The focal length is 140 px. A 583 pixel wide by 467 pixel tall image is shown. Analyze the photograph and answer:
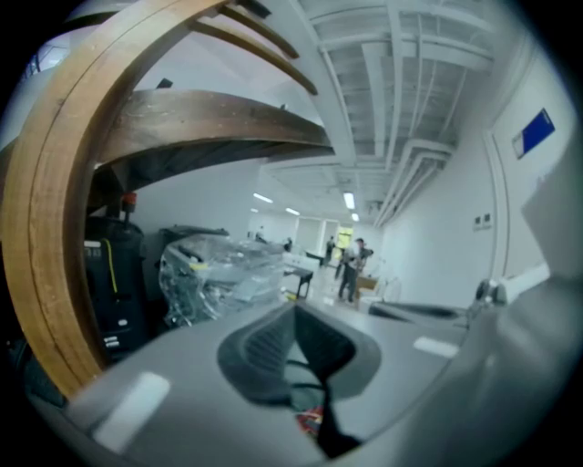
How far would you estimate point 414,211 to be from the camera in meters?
2.003

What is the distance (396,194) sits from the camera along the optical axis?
217.4 cm

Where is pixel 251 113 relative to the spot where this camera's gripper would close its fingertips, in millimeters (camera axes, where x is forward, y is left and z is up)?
(369, 185, 588)

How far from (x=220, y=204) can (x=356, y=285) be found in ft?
11.486

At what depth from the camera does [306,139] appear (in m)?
0.926

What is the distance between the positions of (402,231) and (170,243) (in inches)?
146.86

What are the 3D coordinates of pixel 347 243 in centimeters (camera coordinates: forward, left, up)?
(476.7, -201.7, -32.3)

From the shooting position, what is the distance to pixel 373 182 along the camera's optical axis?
255.4 centimetres

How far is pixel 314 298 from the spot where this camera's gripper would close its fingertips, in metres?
3.299

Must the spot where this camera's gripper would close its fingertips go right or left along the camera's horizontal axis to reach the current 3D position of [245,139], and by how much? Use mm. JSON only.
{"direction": "left", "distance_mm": 208}

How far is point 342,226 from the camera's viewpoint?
4829 millimetres

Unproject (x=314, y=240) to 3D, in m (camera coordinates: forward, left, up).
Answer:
(4.940, -0.832, -0.224)

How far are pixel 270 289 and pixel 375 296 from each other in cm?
279.9

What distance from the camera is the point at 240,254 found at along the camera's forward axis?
612mm

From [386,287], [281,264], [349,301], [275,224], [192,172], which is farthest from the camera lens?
[275,224]

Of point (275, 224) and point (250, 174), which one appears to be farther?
point (275, 224)

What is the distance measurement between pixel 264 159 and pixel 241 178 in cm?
63.6

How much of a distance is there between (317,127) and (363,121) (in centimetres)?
66.2

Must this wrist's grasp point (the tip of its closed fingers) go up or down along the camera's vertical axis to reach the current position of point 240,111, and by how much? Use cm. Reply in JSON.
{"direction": "up", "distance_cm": 55.5}

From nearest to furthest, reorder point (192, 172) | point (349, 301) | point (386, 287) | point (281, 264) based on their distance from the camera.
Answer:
point (281, 264), point (192, 172), point (386, 287), point (349, 301)

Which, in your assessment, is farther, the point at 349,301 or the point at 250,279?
the point at 349,301

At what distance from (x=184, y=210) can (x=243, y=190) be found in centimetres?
96.2

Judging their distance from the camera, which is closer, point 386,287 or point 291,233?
point 386,287

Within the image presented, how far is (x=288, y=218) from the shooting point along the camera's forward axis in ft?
16.273

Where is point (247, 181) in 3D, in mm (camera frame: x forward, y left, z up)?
(2070, 715, 840)

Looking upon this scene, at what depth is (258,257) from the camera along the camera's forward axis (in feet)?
2.231

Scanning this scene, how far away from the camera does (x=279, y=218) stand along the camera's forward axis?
16.488 ft
